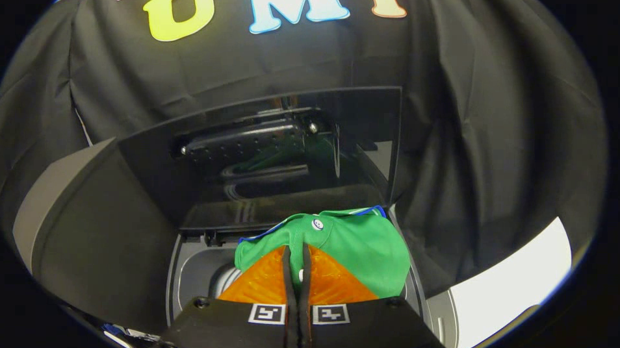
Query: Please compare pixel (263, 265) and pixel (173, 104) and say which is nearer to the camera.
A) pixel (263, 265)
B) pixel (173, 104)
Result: A
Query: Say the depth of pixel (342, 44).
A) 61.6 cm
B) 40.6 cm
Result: A
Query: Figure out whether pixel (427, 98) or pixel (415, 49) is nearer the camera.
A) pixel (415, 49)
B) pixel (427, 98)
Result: A
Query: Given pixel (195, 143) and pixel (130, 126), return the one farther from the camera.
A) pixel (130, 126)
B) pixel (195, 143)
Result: A
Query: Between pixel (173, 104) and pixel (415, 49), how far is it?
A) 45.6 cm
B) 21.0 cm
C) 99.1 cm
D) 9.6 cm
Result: C
